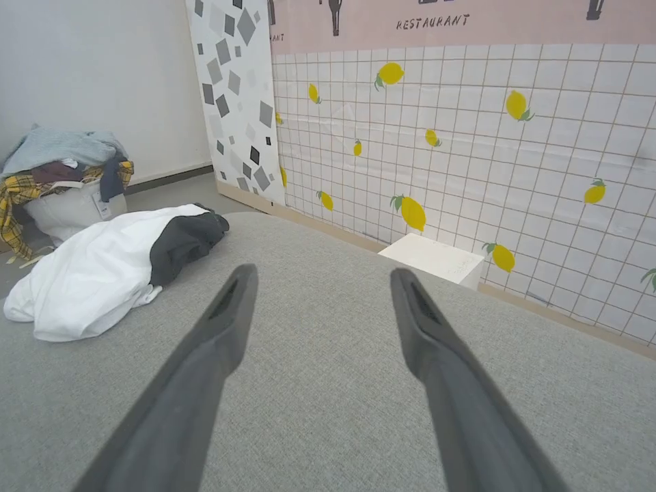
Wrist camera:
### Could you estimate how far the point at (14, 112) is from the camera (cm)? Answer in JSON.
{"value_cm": 132.9}

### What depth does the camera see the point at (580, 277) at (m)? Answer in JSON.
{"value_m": 0.752}

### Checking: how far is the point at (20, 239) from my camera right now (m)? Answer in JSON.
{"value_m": 1.213}

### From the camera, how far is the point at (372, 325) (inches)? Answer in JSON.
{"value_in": 12.9}

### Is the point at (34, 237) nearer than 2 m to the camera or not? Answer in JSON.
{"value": true}

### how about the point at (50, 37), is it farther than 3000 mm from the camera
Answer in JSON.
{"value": false}

